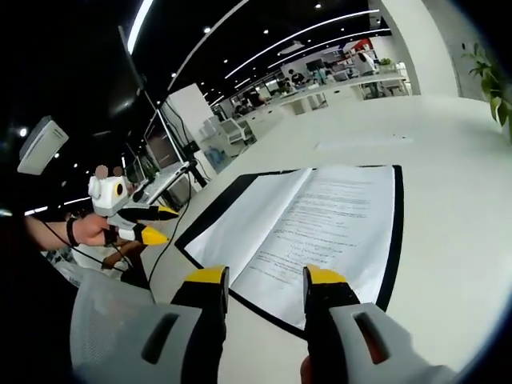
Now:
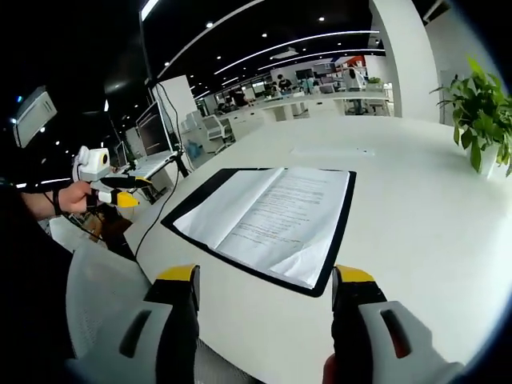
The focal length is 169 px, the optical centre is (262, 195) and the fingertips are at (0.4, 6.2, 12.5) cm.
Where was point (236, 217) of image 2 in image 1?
[256, 240]
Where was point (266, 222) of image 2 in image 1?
[294, 251]
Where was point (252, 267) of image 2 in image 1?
[278, 318]
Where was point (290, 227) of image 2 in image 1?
[328, 257]
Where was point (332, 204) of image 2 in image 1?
[381, 214]
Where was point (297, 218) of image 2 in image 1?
[336, 242]
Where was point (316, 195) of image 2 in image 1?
[359, 205]
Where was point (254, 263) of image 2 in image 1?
[279, 313]
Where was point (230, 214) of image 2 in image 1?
[251, 234]
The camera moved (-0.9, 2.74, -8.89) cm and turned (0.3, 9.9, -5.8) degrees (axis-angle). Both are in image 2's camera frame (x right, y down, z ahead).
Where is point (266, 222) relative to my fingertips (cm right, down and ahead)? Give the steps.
Match in image 1: (294, 251)
Lens distortion: small
Without the rotation = (294, 251) rotated by (-0.3, -9.9, 5.8) degrees = (259, 253)
Shift in y = 253 − 222 = 31 px
Pixels from centre = 253 − 195 = 58 px
Depth = (focal length × move down − pixels from centre × move ahead) ÷ shift = (169 × 2.74 − 58 × (-8.89)) ÷ 31 = (463.06 − (-515.62)) ÷ 31 = 978.68 ÷ 31 = 31.6 cm
Right of the camera = (x − centre x) × depth ÷ focal length = (266 − 262) × 31.6 ÷ 169 = 0.7 cm
Down from the camera = (y − centre y) × depth ÷ focal length = (222 − 195) × 31.6 ÷ 169 = 5.0 cm
Offset = (right, down, depth) − fingertips = (0.7, 5.0, 31.6) − (0.4, 6.2, 12.5) = (0.3, -1.2, 19.1) cm
If I closed now, would that point be between the fingertips? no
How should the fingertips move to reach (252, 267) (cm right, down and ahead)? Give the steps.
Match in image 1: (278, 318)
Lens distortion: too large to triangulate
Depth by eye ≈ 24.3 cm
Right of the camera ≈ -1.5 cm
Down from the camera ≈ 11.1 cm
Offset = (right, down, depth) − fingertips = (-1.5, 11.1, 24.3) − (0.4, 6.2, 12.5) = (-1.9, 4.9, 11.8) cm
If I closed now, would that point be between the fingertips? no
